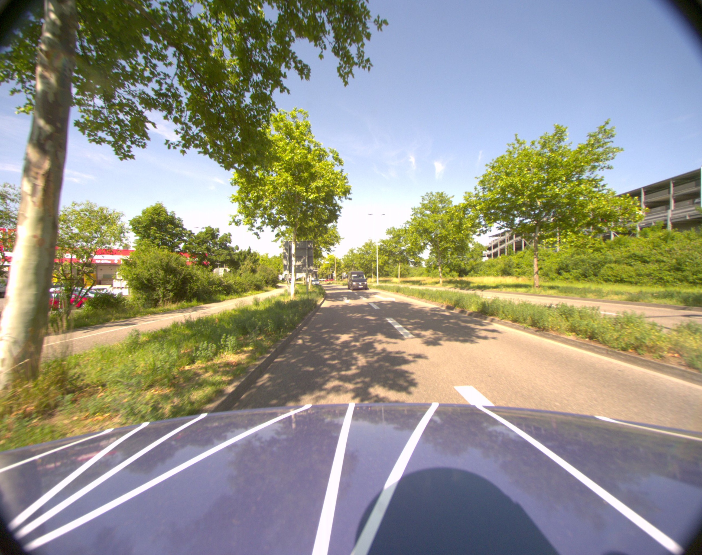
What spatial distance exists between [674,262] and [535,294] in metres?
18.7

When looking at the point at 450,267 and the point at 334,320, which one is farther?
the point at 450,267

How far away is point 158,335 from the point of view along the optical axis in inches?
270

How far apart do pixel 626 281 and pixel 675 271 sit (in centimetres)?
307

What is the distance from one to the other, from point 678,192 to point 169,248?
9114 cm

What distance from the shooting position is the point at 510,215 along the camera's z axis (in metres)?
21.5

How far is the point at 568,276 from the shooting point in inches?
1227

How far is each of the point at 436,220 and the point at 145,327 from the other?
2955cm

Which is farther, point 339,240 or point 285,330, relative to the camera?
point 339,240

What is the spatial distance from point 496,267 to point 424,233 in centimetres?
2453

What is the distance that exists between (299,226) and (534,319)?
569 inches

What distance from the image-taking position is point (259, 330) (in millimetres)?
6497

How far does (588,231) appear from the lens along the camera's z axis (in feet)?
57.3

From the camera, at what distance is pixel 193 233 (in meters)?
31.3

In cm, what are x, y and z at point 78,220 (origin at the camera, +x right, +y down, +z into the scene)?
(-1059, -229, 951)

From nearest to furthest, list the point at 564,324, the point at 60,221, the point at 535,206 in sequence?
the point at 564,324 < the point at 60,221 < the point at 535,206

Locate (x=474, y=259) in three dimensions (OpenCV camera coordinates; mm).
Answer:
(30292, -5138, 61234)

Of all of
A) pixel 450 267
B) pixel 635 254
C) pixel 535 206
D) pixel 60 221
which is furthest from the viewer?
pixel 450 267

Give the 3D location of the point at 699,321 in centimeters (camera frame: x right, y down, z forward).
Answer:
(1092, 130, 776)

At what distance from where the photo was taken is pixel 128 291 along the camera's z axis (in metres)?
16.6

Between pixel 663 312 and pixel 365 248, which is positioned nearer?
pixel 663 312

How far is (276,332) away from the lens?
632cm

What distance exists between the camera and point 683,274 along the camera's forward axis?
1939 cm
